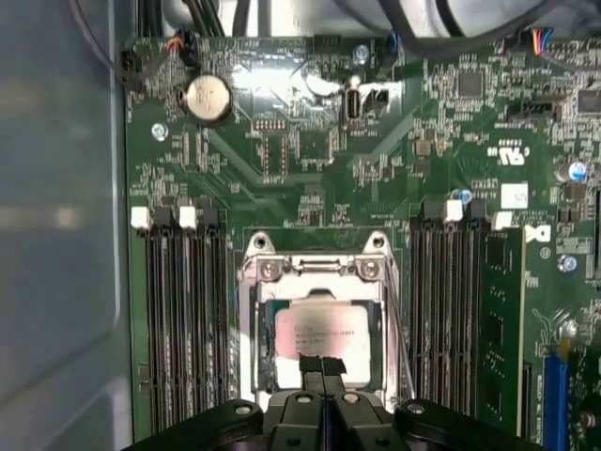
measured depth of pixel <268, 418>	10.8 centimeters
the cpu at <321, 328> or pixel <79, 268> nearer camera	pixel <79, 268>
depth reading for the fitted module at <497, 319>	16.3 centimeters
pixel <376, 113> depth (from camera)	17.7 centimeters
the cpu at <321, 328> / the fitted module at <497, 319> distance	7.8 centimeters
lens-to-pixel <292, 88> distance	17.5 centimeters
pixel <129, 132> observed depth	17.5 centimeters
